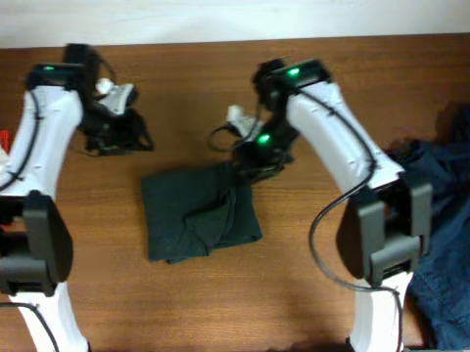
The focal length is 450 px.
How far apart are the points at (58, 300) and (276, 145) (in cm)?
40.0
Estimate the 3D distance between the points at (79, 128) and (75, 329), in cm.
30.6
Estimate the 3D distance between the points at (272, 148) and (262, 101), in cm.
8.0
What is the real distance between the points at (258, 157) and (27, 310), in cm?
41.7
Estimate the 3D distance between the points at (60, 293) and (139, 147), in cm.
29.6
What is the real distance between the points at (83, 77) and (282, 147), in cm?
32.6
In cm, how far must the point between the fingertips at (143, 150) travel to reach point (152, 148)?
2.8
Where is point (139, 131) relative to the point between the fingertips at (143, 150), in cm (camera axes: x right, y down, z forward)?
0.4, -2.8, -8.1
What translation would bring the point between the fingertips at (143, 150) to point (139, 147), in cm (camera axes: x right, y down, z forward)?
0.5, 0.0, -8.7
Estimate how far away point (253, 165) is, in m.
0.731
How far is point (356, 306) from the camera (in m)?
0.648
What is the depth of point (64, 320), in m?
0.603
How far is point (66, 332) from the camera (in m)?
0.613
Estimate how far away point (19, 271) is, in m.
0.515
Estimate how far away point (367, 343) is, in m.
0.653
